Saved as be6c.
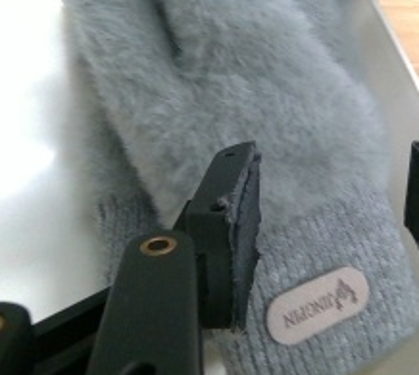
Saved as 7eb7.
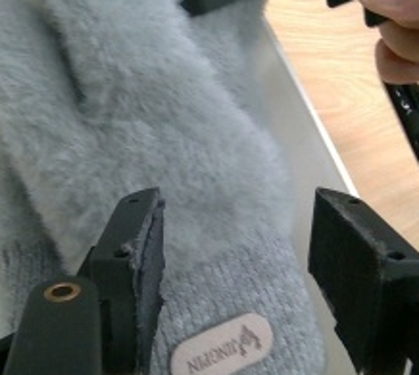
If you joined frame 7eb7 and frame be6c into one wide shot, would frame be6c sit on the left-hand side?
Yes.
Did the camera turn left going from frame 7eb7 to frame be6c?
Yes.
